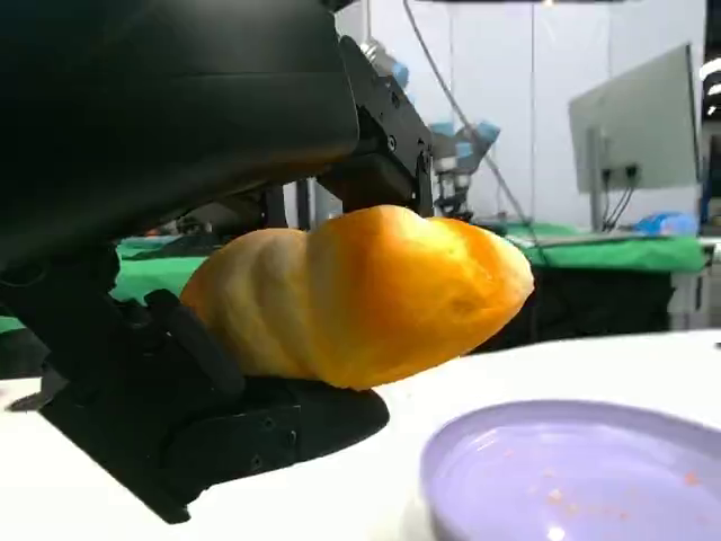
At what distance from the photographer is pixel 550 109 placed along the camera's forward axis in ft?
6.63

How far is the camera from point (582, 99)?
1.47 metres

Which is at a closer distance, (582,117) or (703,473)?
(703,473)

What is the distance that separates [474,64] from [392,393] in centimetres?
190.5

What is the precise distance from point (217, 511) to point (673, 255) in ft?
2.85

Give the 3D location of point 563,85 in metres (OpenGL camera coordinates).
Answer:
(0.898, 0.855, -2.003)

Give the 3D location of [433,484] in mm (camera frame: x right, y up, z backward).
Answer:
(38, -122, -254)

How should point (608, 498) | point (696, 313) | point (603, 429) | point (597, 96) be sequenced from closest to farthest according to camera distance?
point (608, 498)
point (603, 429)
point (696, 313)
point (597, 96)

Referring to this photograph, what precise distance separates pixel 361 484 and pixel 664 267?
0.78 meters

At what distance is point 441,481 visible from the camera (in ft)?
0.87

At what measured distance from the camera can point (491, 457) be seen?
0.30m

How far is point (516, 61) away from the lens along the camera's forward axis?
197.5 centimetres

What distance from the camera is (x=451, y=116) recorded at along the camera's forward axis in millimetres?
1919

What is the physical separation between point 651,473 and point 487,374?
228mm

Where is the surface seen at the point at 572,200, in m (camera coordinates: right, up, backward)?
(0.980, 0.345, -2.099)

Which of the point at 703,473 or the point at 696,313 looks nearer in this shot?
the point at 703,473

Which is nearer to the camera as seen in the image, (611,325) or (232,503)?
(232,503)

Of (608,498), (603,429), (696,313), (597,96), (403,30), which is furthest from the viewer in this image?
(403,30)

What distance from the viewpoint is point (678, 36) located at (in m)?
1.95

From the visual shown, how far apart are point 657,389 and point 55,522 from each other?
0.50 m

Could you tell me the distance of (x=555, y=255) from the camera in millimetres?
845

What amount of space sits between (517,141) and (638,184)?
819mm

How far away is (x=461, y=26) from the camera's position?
1940mm
